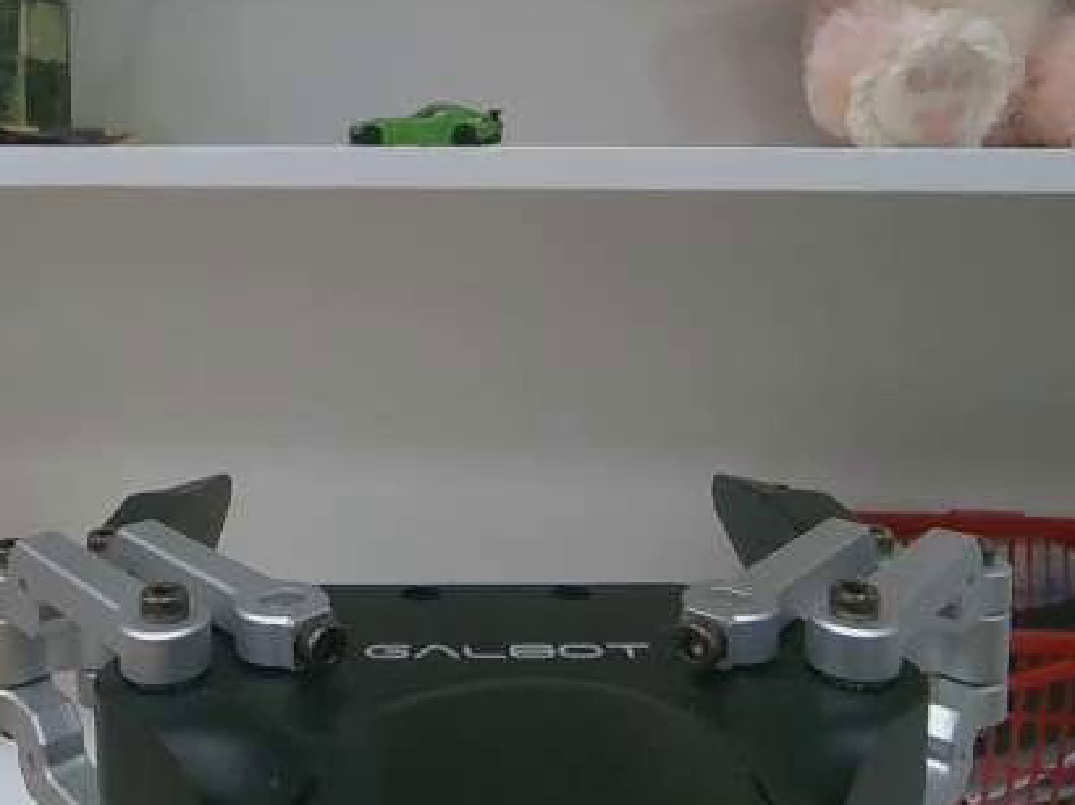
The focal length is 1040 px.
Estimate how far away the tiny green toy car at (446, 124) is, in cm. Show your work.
Real span: about 7.8 cm
Opposite edges: (355, 124), (502, 124)
Span in the image = 502 - 355 = 147 px
Depth = focal length * real span / span in the image = 1040 * 7.8 / 147 = 55.2 cm
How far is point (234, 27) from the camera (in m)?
0.694
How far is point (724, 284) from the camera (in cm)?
67.5
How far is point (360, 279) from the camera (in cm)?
70.1
